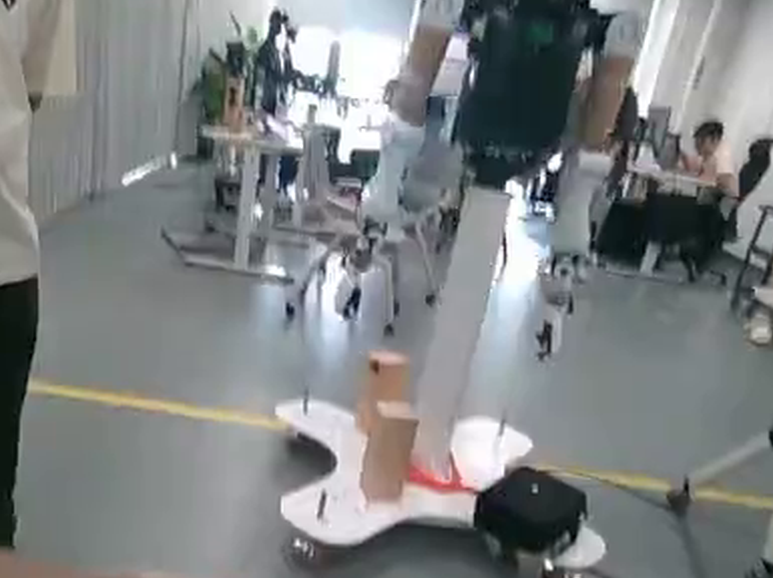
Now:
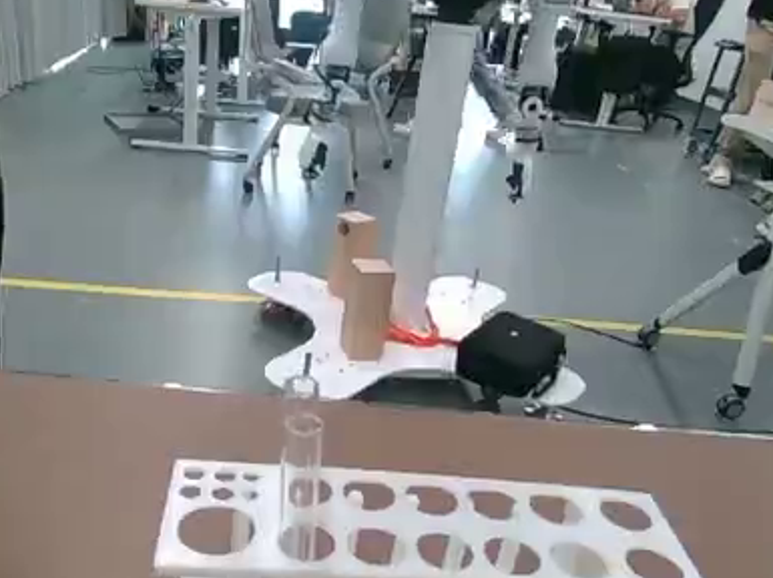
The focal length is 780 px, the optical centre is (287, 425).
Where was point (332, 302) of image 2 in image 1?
[357, 436]
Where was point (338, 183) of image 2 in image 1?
[377, 318]
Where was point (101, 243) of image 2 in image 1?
[141, 356]
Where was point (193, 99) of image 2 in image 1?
[247, 224]
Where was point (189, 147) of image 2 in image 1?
[239, 268]
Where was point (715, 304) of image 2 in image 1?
[746, 473]
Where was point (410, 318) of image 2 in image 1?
[432, 462]
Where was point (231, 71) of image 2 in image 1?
[289, 197]
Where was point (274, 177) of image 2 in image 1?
[318, 302]
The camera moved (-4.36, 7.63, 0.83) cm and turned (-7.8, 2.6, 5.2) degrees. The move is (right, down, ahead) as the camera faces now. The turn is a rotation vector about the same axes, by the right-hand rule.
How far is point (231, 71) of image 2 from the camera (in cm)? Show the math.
In image 1: (289, 197)
Lens distortion: small
Without the rotation = (289, 197) rotated by (7.8, -2.6, -5.2) degrees = (226, 78)
Parallax in y = 78 - 71 = 7 px, too small to triangulate
Estimated depth: about 574.0 cm
